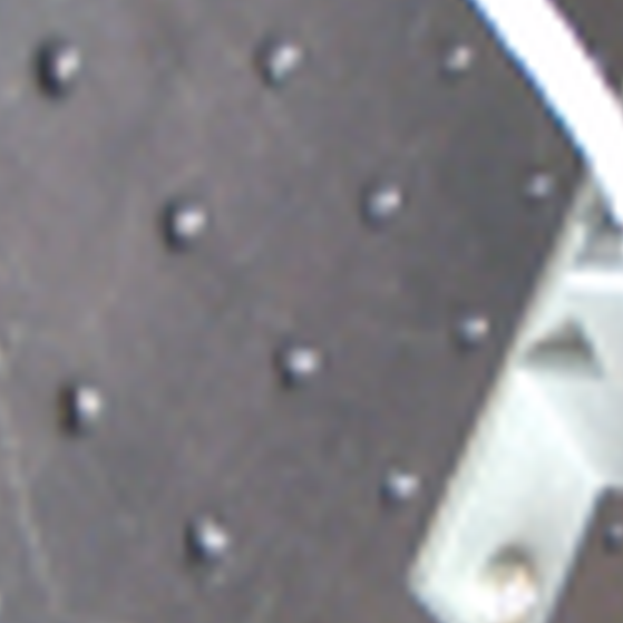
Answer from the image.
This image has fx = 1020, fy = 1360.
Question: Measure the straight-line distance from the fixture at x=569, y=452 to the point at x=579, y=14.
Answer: About 6.3cm.

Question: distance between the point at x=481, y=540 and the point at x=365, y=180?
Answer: They're about 5.1cm apart.

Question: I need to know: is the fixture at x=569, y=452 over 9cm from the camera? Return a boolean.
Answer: true

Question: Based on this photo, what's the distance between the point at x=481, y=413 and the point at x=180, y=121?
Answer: Roughly 6.7cm.

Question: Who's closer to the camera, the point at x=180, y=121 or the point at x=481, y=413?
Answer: Pretty sure it's the point at x=180, y=121.

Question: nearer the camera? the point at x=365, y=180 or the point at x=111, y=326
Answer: The point at x=111, y=326, it seems.

